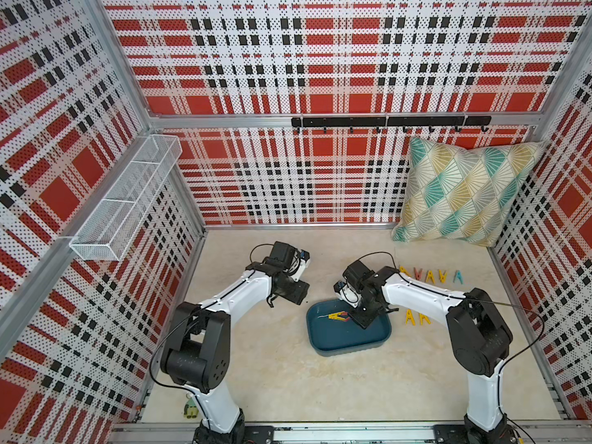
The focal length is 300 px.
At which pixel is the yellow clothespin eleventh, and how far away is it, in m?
(410, 318), 0.967 m
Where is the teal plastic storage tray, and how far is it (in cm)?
(329, 333), 94.7 cm
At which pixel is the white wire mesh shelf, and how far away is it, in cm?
(106, 233), 70.0 cm
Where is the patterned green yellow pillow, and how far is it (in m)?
(451, 192), 0.957 m
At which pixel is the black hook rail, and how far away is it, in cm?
(424, 122), 92.3 cm
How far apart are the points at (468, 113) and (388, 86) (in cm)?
25.7
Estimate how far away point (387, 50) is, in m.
0.790
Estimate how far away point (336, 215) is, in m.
1.275
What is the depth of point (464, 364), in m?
0.551
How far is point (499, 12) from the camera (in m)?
0.733
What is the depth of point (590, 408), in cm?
78.4
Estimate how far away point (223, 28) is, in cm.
74.9
